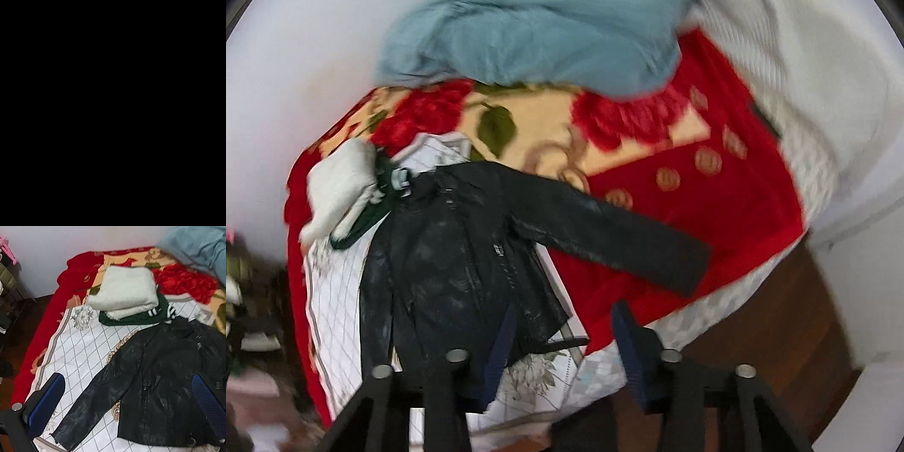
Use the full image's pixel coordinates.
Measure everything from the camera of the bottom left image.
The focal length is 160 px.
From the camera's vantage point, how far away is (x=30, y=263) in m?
1.063

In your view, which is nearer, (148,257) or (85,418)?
(85,418)

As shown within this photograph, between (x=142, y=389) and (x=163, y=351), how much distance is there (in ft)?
0.352

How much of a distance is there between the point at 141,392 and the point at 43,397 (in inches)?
10.82

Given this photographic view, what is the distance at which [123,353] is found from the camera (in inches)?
15.48

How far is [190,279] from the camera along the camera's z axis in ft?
1.680

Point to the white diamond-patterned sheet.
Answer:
(86, 344)

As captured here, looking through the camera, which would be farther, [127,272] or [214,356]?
[127,272]

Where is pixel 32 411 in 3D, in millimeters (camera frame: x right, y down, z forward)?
(-46, 41, 73)

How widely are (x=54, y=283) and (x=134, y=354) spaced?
1.128m

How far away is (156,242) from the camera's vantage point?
0.766m

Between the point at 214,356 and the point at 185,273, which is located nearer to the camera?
the point at 214,356

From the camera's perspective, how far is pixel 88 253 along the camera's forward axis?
901 mm

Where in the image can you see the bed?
[38,344]

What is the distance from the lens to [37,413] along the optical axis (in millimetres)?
75

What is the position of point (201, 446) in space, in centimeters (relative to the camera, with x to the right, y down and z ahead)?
(16.6, 21.9, 21.7)

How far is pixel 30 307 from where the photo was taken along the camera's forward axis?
146.0cm

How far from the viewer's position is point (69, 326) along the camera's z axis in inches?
20.95

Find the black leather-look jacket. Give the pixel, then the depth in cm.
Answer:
(167, 384), 32.0 cm

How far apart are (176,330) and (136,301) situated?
5.18 inches
